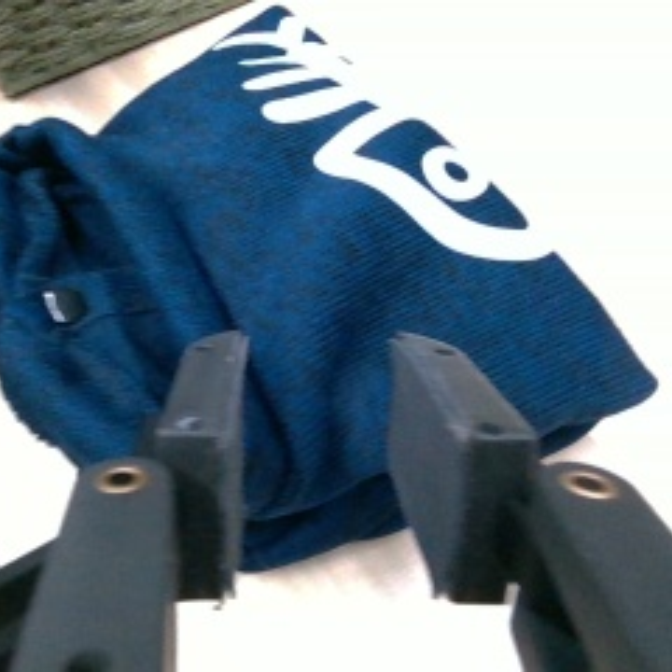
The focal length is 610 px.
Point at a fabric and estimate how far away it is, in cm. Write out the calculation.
Location: (267, 208)
Opposite edges: (24, 419), (493, 185)
Size in pixels = sqrt((493 - 24)**2 + (419 - 185)**2) = 524 px
Actual size ~ 14.8 cm
Distance = focal length * actual size / size in pixels = 610 * 14.8 / 524 = 17.2 cm
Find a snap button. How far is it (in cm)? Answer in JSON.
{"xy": [65, 303], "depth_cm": 17.1}
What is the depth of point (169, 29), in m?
0.362
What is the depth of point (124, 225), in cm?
17.5
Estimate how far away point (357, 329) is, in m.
0.155
